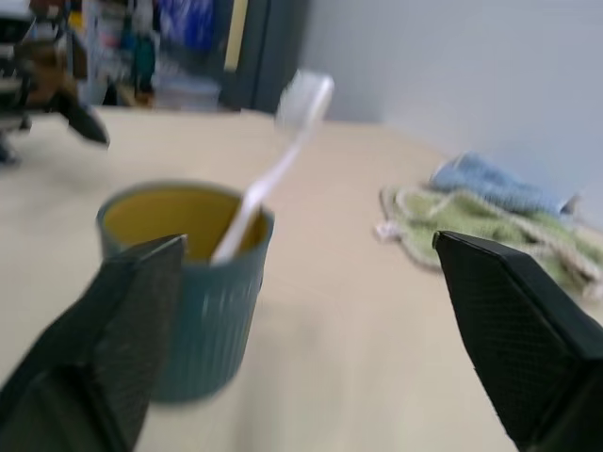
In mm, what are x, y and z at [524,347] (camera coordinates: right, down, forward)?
(40, 22, 65)

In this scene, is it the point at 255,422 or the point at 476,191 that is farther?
the point at 476,191

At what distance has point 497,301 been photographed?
0.072 metres

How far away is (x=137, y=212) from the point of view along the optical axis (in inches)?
7.53

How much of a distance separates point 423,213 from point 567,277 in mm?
167

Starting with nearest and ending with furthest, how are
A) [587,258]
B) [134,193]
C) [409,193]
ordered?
[134,193], [587,258], [409,193]

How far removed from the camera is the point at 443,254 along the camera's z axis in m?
0.099

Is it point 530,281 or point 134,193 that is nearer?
point 530,281

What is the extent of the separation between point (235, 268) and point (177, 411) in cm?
9.2

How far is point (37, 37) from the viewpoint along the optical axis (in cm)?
28.5

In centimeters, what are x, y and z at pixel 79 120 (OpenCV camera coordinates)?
(-18.8, -9.1, 31.9)

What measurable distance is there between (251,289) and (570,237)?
16.06 inches

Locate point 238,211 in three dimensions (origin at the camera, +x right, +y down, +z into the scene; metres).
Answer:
(-0.030, -0.007, 0.197)

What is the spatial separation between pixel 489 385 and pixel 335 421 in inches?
5.75

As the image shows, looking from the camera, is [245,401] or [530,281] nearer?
[530,281]

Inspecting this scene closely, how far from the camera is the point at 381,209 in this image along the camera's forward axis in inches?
18.41

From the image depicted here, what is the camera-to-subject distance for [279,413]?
0.199 metres

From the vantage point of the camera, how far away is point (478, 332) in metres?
0.080

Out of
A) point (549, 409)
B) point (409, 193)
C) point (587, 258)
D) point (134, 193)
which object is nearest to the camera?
point (549, 409)

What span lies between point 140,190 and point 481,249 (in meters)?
0.165

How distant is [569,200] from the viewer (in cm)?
58.9

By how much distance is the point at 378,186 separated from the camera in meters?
0.538

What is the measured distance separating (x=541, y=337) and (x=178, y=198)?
0.599 feet
